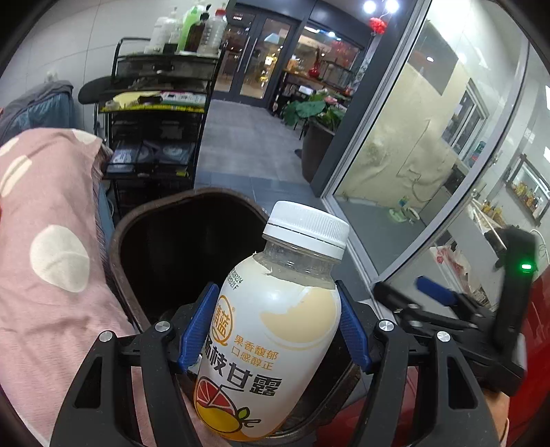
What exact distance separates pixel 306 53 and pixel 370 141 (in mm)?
3226

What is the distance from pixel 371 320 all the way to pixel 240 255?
29.1 centimetres

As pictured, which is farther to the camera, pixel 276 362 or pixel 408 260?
pixel 408 260

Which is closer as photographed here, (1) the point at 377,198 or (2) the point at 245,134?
(1) the point at 377,198

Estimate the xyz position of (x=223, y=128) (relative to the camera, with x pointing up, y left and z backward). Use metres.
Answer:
(1.307, 0.677, -2.422)

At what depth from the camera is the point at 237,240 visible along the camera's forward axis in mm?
337

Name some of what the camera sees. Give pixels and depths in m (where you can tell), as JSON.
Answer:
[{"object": "white-capped bottle", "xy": [275, 344], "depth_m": 0.075}, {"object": "dark glass double door", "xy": [255, 58]}]

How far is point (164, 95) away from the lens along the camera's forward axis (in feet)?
1.40

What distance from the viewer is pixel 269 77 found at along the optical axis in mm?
3285

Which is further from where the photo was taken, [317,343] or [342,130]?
[342,130]

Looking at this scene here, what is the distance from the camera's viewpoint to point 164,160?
1.978ft

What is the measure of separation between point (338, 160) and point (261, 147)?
4.004ft

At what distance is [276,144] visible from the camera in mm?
2555

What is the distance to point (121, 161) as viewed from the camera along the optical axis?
0.53 metres

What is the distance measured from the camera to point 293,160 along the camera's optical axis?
2.34 m

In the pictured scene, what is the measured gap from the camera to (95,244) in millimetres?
165

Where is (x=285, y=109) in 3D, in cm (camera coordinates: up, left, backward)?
(116.9, -9.3, -179.0)

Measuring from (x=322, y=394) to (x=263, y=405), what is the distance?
0.518 ft
